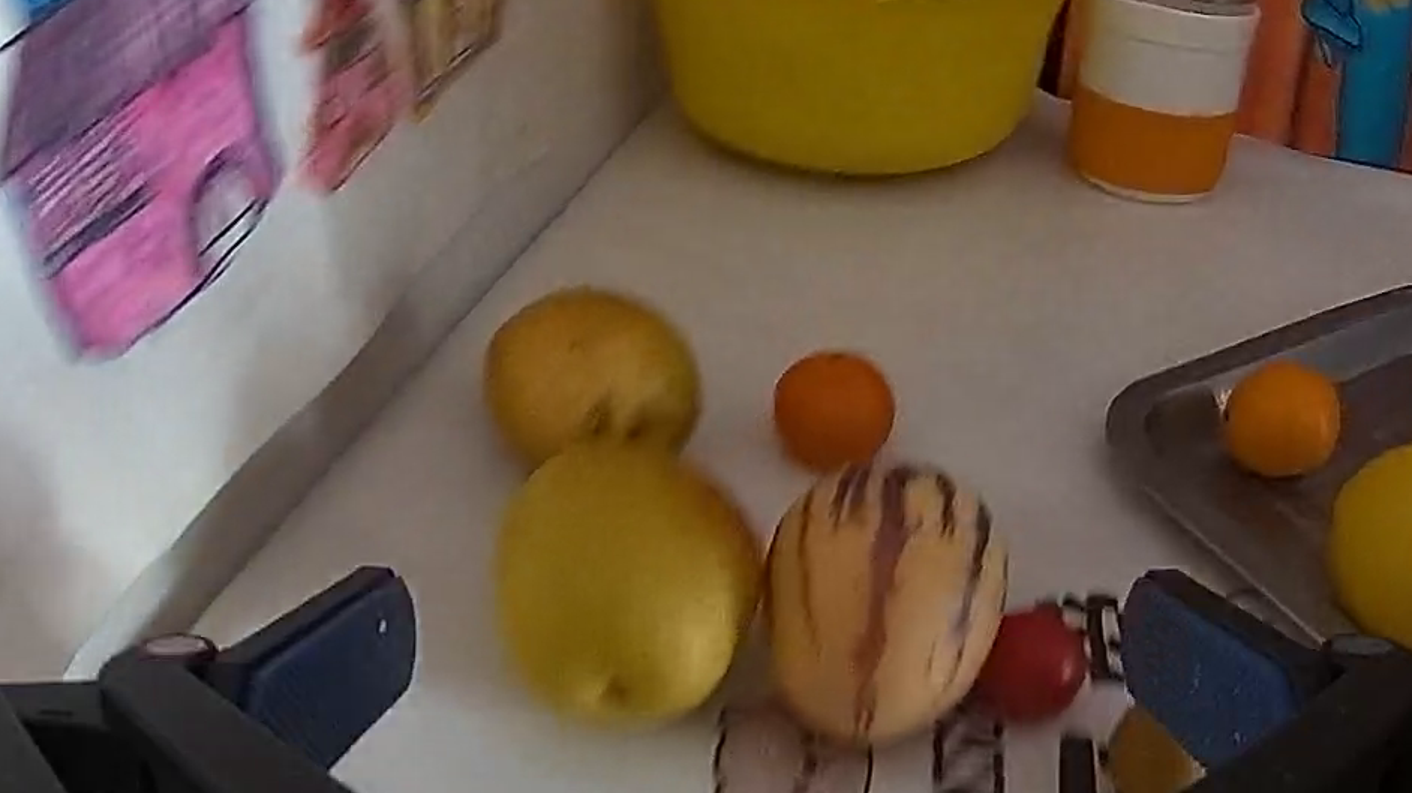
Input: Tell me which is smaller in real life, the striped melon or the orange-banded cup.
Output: striped melon
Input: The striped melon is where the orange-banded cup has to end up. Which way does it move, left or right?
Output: left
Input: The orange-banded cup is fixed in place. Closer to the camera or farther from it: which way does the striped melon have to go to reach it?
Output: farther
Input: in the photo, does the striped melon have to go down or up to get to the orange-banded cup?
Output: up
